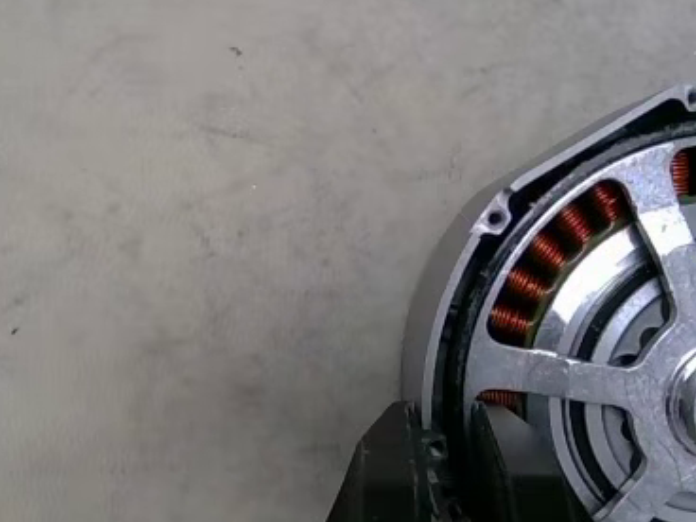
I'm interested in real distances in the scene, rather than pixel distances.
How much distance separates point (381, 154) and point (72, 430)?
0.206 feet

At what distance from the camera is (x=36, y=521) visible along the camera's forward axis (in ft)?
0.342

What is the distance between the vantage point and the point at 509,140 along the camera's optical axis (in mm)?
128

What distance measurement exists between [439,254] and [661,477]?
0.045m

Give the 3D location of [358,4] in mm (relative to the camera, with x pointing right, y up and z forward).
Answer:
(2, 41, 124)

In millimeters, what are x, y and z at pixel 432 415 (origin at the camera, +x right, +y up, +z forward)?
(11, -20, 94)

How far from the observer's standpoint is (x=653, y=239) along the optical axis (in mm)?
99

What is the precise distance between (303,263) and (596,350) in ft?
0.149

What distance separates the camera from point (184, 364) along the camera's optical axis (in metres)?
0.111

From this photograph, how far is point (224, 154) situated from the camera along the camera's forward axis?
116 millimetres

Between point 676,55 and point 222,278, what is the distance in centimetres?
9.4

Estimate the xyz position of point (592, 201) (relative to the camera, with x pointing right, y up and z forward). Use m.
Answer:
(0.034, 0.008, 0.103)

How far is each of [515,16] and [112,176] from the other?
73 millimetres

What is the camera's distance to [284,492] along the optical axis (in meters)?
0.113

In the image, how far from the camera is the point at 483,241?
108 millimetres

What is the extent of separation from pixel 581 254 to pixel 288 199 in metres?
0.045

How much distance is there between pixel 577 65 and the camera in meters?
0.134

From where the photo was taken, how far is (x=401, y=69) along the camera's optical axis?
0.407ft
